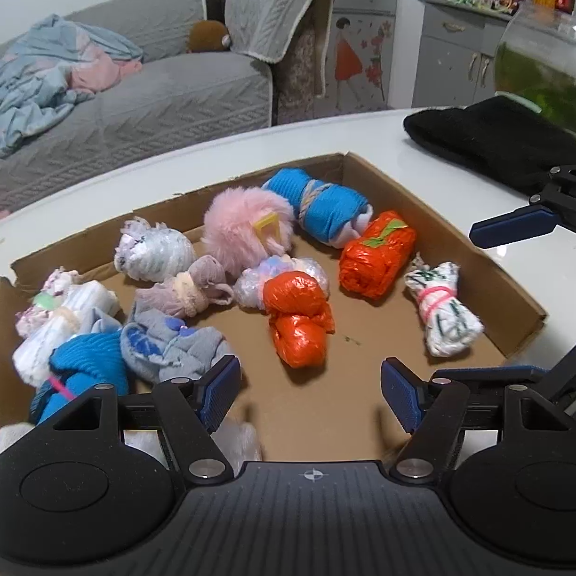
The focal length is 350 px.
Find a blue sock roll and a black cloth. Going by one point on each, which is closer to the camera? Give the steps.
Blue sock roll: at (324, 207), depth ≈ 25.5 cm
Black cloth: at (488, 141), depth ≈ 36.5 cm
Compare the depths: 25.5 < 36.5
Closer: blue sock roll
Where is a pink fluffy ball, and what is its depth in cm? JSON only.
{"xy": [246, 233], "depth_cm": 22.1}
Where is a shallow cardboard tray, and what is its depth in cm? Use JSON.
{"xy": [486, 298], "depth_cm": 21.5}
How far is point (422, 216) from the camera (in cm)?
24.6
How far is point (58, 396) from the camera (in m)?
0.141
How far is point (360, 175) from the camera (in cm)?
29.4
